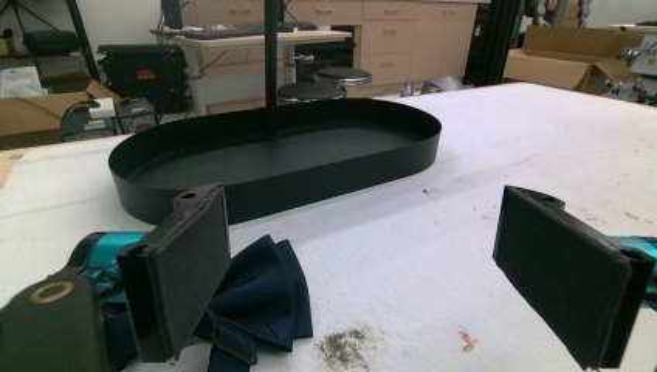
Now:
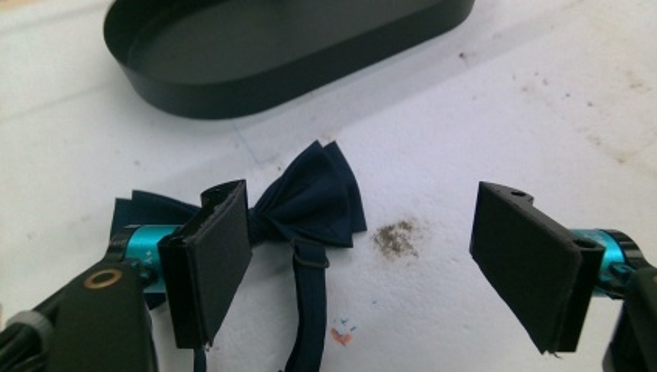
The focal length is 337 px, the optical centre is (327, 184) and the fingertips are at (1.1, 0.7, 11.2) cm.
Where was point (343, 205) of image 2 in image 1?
[287, 304]
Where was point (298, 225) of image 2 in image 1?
[235, 320]
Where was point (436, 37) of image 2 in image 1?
[402, 178]
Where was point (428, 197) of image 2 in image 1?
[385, 307]
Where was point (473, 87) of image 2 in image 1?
[435, 214]
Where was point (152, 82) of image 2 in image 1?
[140, 190]
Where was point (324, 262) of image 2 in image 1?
[251, 358]
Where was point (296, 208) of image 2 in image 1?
[235, 299]
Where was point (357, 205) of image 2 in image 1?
[304, 307]
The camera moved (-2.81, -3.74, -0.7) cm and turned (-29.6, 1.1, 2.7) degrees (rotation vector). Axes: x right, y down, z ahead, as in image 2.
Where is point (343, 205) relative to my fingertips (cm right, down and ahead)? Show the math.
In image 1: (287, 304)
Lens distortion: small
With the camera's turn undone = (287, 304) rotated by (29.6, -1.1, -2.7) degrees = (284, 127)
Shift in y = 127 − 205 = -78 px
Pixels from centre = 127 − 184 = -57 px
Depth = (focal length × move down − pixels from centre × move ahead) / shift = (337 × (-3.74) − (-57) × (-0.7)) / (-78) = (-1260.38 − 39.9) / (-78) = -1300.28 / (-78) = 16.7 cm
Right of the camera = (x − centre x) × depth / focal length = (343 − 327) × 16.7 / 337 = 0.8 cm
Down from the camera = (y − centre y) × depth / focal length = (205 − 184) × 16.7 / 337 = 1.0 cm
Offset = (right, down, depth) − fingertips = (0.8, 1.0, 16.7) − (1.1, 0.7, 11.2) = (-0.3, 0.3, 5.5) cm
Would the fingertips close on that exact spot? no
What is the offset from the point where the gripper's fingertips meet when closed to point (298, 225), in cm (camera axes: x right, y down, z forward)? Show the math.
In image 1: (235, 320)
Lens distortion: small
With the camera's turn undone = (235, 320) rotated by (29.6, -1.1, -2.7) degrees = (236, 143)
Shift in y = 143 − 225 = -82 px
Pixels from centre = 143 − 184 = -41 px
Depth = (focal length × move down − pixels from centre × move ahead) / shift = (337 × (-3.74) − (-41) × (-0.7)) / (-82) = (-1260.38 − 28.7) / (-82) = -1289.08 / (-82) = 15.7 cm
Right of the camera = (x − centre x) × depth / focal length = (298 − 327) × 15.7 / 337 = -1.4 cm
Down from the camera = (y − centre y) × depth / focal length = (225 − 184) × 15.7 / 337 = 1.9 cm
Offset = (right, down, depth) − fingertips = (-1.4, 1.9, 15.7) − (1.1, 0.7, 11.2) = (-2.5, 1.2, 4.5) cm
Would the fingertips close on that exact spot? no
